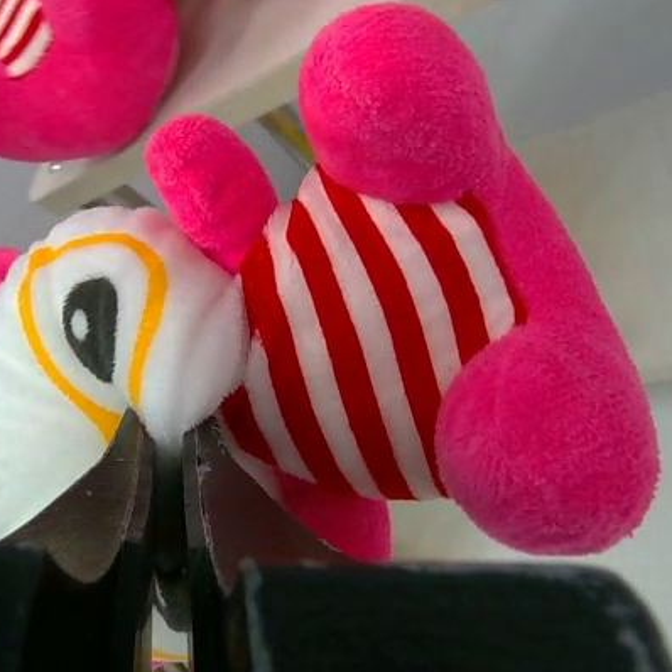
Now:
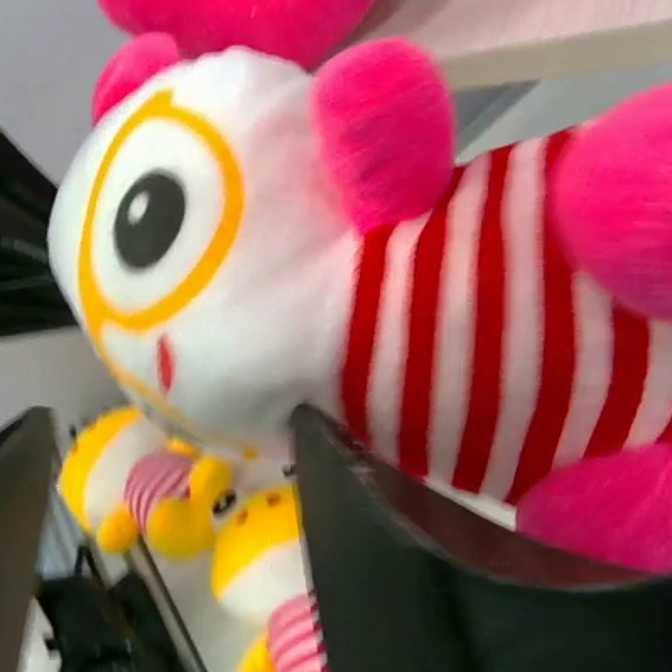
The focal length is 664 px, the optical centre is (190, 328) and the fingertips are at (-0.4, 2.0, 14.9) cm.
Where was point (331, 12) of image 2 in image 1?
[136, 71]
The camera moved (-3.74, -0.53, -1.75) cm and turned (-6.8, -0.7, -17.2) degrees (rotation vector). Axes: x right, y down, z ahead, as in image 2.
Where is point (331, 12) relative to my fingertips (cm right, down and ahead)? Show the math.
Match in image 1: (136, 71)
Lens distortion: small
Corrected for the turn = (136, 71) rotated by (6.8, 0.7, 17.2) degrees = (236, -27)
Parallax in x = 236 - 331 = -95 px
Pixels from centre = 236 - 190 = 46 px
Depth = (focal length * move right - pixels from centre * move ahead) / parallax = (664 * (-3.74) - 46 * (-1.75)) / (-95) = (-2483.36 - (-80.5)) / (-95) = -2402.86 / (-95) = 25.3 cm
Right of the camera = (x - centre x) * depth / focal length = (331 - 190) * 25.3 / 664 = 5.4 cm
Down from the camera = (y - centre y) * depth / focal length = (12 - 328) * 25.3 / 664 = -12.0 cm
From the fingertips = (right, down, depth) - fingertips = (5.4, -12.0, 25.3) - (-0.4, 2.0, 14.9) = (5.8, -14.0, 10.4) cm
Is that point where the fingertips would close? no
